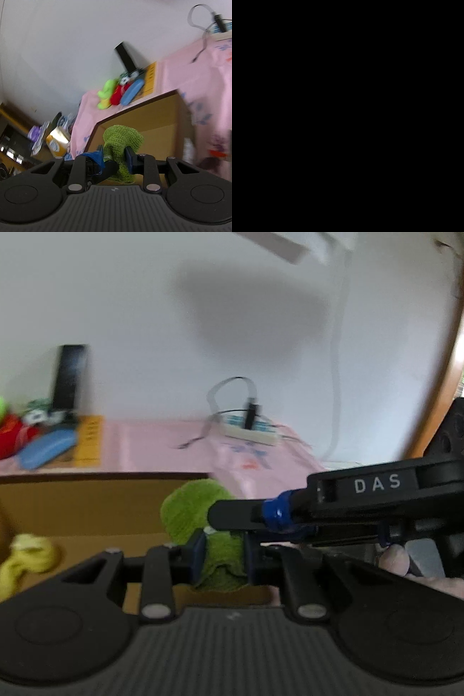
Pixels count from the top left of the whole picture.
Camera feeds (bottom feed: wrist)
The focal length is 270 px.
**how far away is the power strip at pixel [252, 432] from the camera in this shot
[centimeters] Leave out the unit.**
72.5

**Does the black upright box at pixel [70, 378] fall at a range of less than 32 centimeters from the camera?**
No.

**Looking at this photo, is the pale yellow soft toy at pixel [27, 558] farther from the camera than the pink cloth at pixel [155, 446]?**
No.

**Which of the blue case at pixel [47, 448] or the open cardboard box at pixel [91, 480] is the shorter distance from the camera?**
open cardboard box

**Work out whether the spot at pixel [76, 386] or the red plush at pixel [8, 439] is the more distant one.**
spot at pixel [76, 386]

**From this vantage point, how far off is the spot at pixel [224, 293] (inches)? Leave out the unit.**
23.1

